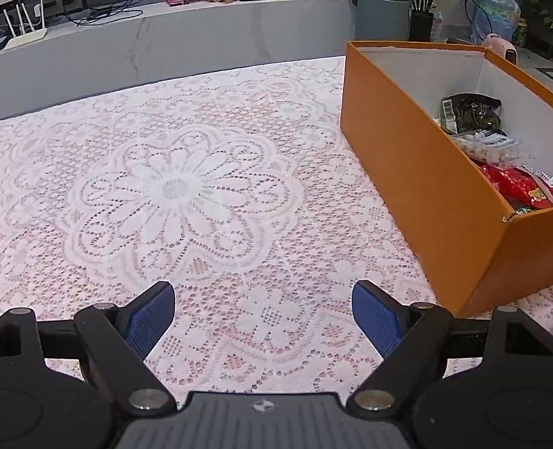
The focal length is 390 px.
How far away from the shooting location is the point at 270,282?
30.5cm

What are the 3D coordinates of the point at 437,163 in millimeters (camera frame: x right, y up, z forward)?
(119, 44, 263)

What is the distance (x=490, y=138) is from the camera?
37.1 centimetres

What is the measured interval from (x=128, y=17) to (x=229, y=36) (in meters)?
0.439

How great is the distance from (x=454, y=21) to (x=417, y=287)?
2.368m

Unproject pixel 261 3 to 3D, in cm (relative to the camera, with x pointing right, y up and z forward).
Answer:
(-5.5, 91.4, 140.2)

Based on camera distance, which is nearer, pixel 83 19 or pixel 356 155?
pixel 356 155

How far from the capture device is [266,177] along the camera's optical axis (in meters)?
0.401

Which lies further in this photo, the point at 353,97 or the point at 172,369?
the point at 353,97

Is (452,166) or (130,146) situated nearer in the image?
(452,166)

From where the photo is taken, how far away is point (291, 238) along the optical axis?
1.113 feet

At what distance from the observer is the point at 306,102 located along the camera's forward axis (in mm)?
521

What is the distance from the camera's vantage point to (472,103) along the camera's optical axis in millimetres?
427

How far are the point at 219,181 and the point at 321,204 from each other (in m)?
0.108

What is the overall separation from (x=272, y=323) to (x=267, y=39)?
1523 mm

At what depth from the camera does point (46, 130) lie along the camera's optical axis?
48.4 cm

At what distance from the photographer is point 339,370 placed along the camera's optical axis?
0.251 m
